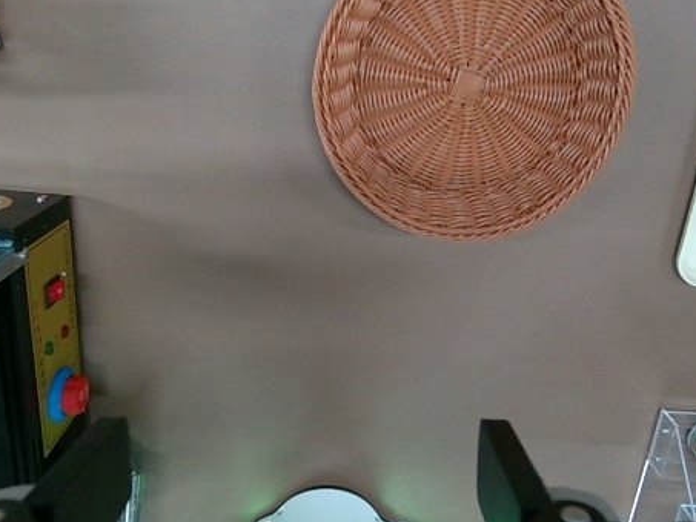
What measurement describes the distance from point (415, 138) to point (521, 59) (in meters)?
0.13

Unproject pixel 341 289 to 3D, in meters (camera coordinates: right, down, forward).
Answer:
(-0.007, 0.031, 0.673)

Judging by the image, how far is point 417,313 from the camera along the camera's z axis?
685 mm

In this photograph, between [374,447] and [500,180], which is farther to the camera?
[374,447]

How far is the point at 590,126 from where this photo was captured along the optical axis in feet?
1.86

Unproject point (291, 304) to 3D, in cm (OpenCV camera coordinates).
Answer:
(-6.4, 4.9, 68.1)

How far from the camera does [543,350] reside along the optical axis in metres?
0.70

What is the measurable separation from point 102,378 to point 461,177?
1.573ft

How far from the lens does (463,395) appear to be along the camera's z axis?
724 mm

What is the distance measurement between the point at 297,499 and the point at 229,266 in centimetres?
31.1

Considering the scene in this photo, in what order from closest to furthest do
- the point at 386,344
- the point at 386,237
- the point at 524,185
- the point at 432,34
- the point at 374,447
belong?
1. the point at 432,34
2. the point at 524,185
3. the point at 386,237
4. the point at 386,344
5. the point at 374,447

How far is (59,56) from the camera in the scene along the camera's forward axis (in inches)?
22.88

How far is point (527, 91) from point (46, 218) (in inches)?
19.16

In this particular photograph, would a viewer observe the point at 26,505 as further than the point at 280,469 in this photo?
No

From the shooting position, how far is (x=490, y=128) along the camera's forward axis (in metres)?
0.59

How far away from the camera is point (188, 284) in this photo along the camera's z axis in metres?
0.67

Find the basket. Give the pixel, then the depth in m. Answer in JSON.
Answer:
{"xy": [472, 74], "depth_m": 0.574}

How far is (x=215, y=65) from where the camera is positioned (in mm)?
585
